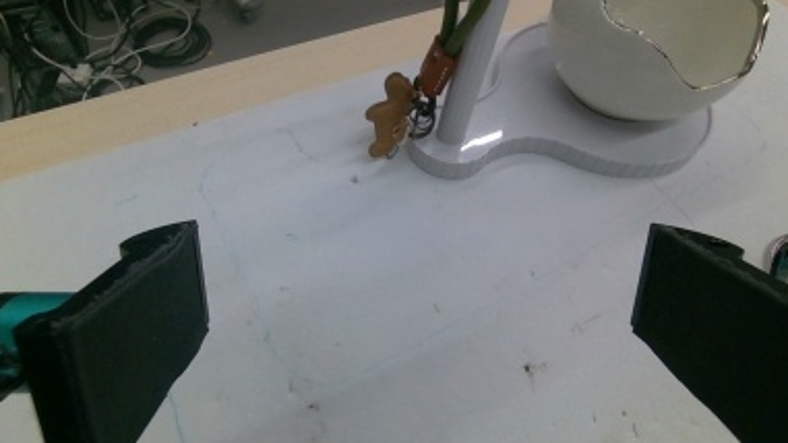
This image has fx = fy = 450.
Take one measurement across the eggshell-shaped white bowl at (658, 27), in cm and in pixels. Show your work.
Physical size ~ 13.4 cm
Opposite edges: (551, 43), (762, 43)
Apparent size = 762 - 551 = 211 px
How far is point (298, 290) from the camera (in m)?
0.26
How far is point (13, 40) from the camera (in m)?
1.14
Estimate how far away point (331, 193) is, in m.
0.29
